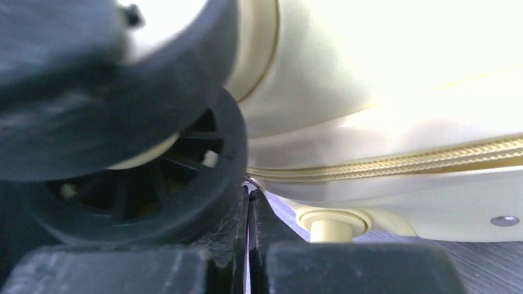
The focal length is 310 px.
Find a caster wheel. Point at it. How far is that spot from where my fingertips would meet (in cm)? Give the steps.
Where the fingertips would meet: at (248, 196), depth ≈ 14.9 cm
Caster wheel: at (156, 203), depth ≈ 7.8 cm
Ahead = object depth − fingertip depth = 7.8 − 14.9 = -7.1 cm
Right of the fingertips ≈ -2.2 cm
Down from the fingertips ≈ -0.7 cm
Total distance = √(ahead² + right² + down²) = √((-7.1)² + (-2.2)² + (-0.7)²) = 7.5 cm
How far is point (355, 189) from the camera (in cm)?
13.7
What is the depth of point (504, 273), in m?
0.208
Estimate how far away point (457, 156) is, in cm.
10.7
